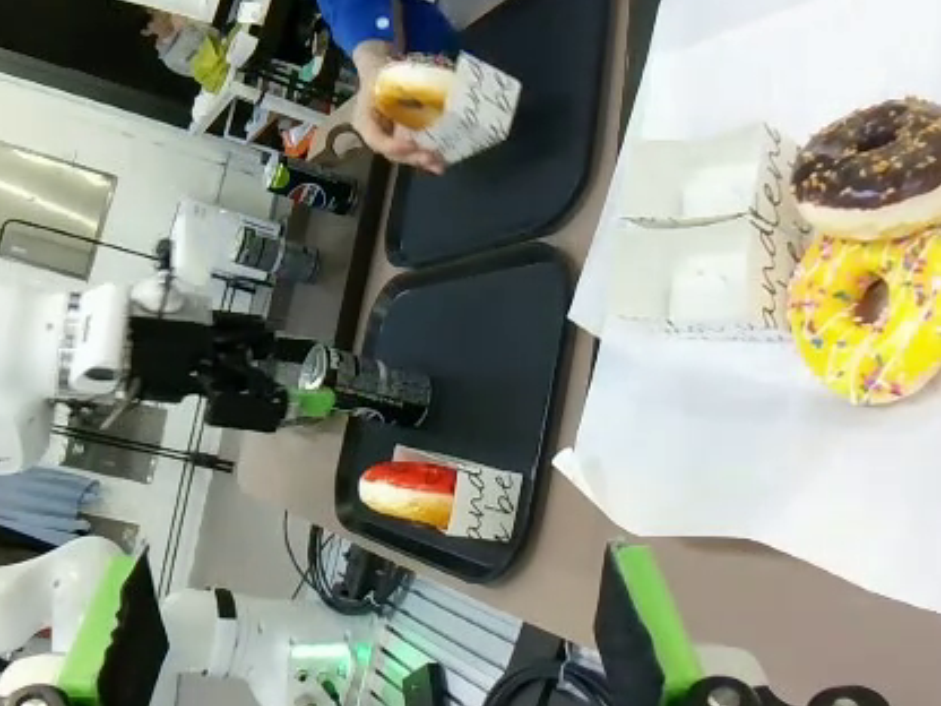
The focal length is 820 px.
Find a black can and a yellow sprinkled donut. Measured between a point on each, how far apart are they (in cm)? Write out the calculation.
Black can: pixel (374, 390), depth ≈ 69.6 cm
Yellow sprinkled donut: pixel (878, 360), depth ≈ 30.5 cm
Difference across the image ≈ 21.4 cm
Depth difference = 69.6 − 30.5 = 39.1 cm
Total distance = √(difference across the image² + depth difference²) = √(21.4² + 39.1²) = 44.6 cm
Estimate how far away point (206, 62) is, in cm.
364.4
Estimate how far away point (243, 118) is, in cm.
419.8
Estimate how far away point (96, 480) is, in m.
4.071
